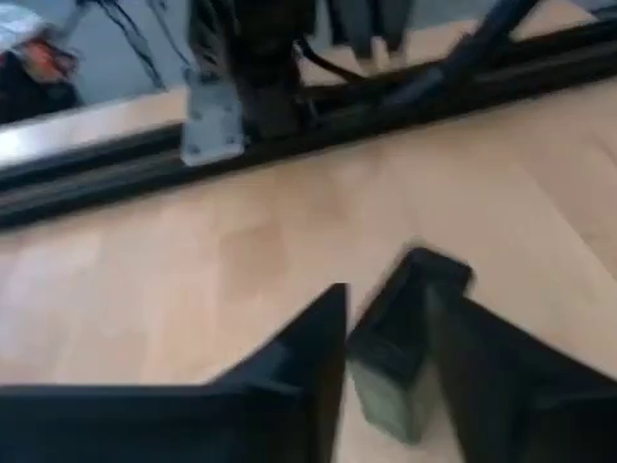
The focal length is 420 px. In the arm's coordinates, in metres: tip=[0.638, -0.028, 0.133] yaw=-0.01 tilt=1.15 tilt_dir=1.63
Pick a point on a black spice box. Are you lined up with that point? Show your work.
Black spice box: pixel (399, 346)
Going straight down, the gripper lands at: (399, 393)
Gap right in the image ≈ 0.002 m
Gap up in the image ≈ 0.013 m
Image right, in the arm's axes = (cos(yaw), sin(yaw)) = (cos(-0.01), sin(-0.01)) = (1.000, -0.010)
Image up, in the arm's axes = (-sin(yaw), cos(yaw)) = (0.010, 1.000)
Move = gap right × image right + gap up × image up = 0.002 × (1.000, -0.010) + 0.013 × (0.010, 1.000) = (0.002, 0.013) m
Goal = tip + move = (0.638, -0.028) + (0.002, 0.013) = (0.640, -0.015) m
Length of the move = √(0.002² + 0.013²) = 0.013 m
Lined up (within 0.02 m)? 0.013 < 0.02, so yes
